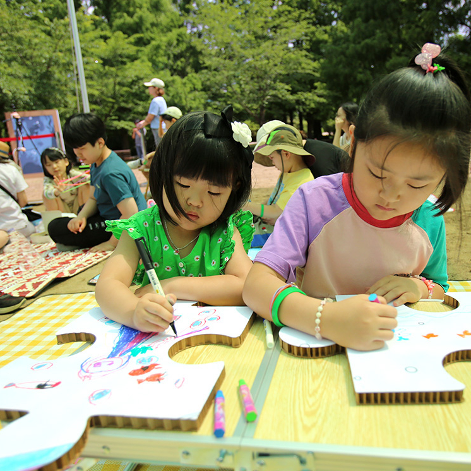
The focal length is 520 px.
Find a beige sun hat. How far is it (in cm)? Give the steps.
Position in the image: (283, 143)
Edge pixels: (257, 141), (315, 156)
Size in pixels = sqrt((315 - 257)^2 + (156 - 141)^2) = 60 px
Actual size: about 24.4 cm
Distance = focal length * actual size / size in pixels = 520 * 24.4 / 60 = 211.5 cm
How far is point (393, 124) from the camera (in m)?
0.686
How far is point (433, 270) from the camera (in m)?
0.924
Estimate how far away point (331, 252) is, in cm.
88.6
